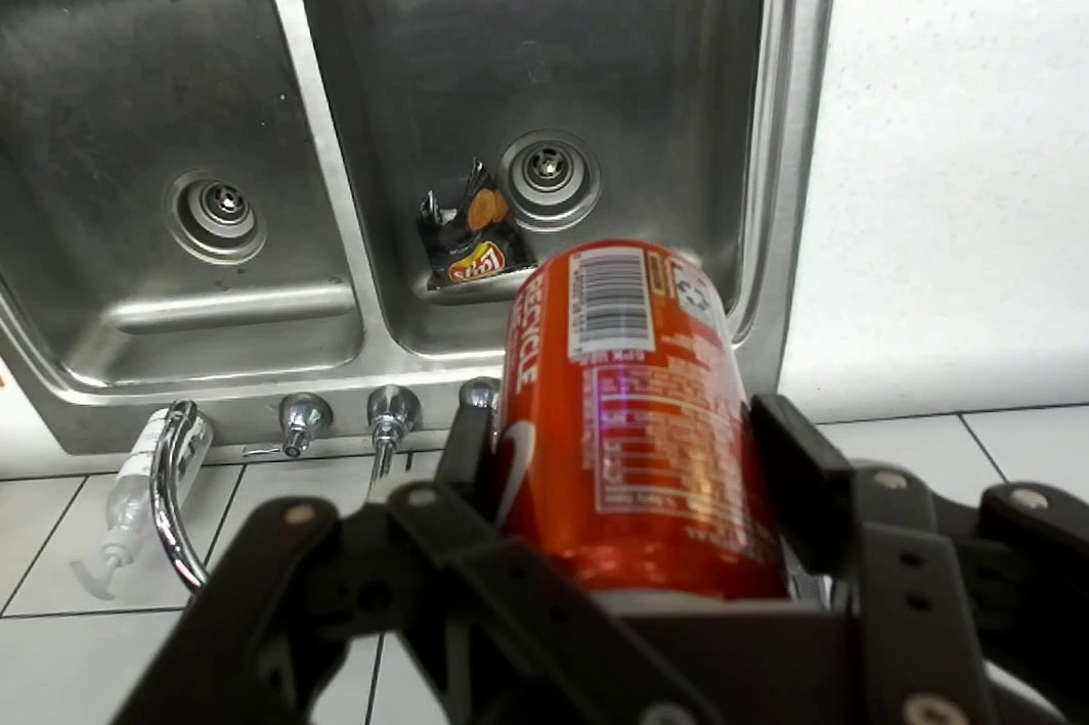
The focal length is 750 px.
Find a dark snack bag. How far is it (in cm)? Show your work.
Pixel: (477, 251)
Endpoints: (418, 233), (508, 211)
Apparent size = √((508 − 418)² + (233 − 211)²) = 93 px
True size ≈ 9.9 cm
Depth = focal length × true size / apparent size = 750 × 9.9 / 93 = 79.8 cm
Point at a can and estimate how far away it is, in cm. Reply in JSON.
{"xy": [632, 493], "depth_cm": 12.4}
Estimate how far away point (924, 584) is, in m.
0.09
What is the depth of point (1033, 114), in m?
0.62
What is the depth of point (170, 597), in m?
0.76
